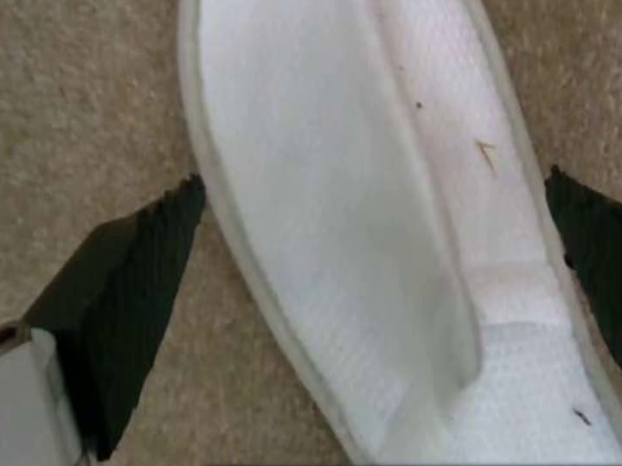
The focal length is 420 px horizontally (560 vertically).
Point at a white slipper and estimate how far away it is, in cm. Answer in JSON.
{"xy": [358, 132], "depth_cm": 15.5}
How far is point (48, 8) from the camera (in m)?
0.161
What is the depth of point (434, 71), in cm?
15.9
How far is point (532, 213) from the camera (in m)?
0.162
